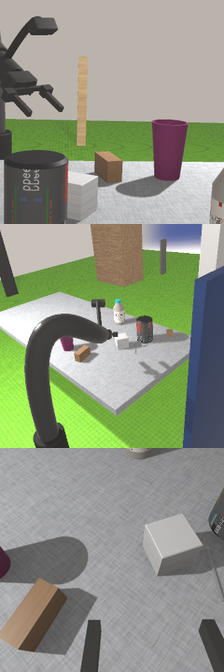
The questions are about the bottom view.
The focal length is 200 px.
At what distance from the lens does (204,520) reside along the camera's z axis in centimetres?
31.4

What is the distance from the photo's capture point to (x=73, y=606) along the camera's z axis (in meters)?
0.266

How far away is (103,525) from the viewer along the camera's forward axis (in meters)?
0.323

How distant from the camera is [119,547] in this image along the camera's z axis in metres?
0.303

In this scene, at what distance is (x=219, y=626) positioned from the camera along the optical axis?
241 millimetres

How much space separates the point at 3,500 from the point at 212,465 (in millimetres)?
382

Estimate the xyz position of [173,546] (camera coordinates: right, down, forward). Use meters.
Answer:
(0.072, -0.016, 0.237)

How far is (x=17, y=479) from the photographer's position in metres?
0.389

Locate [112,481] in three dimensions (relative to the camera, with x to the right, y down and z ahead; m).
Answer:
(0.001, -0.140, 0.368)

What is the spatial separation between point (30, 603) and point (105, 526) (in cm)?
15.9

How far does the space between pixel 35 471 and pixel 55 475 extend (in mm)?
43

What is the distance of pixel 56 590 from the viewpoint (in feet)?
0.773

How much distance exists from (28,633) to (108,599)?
100 mm

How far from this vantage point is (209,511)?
32.1 centimetres

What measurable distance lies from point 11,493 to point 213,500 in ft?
1.151

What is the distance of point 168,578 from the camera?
0.898 ft

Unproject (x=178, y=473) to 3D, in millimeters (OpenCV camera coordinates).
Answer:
(119, -155, 365)
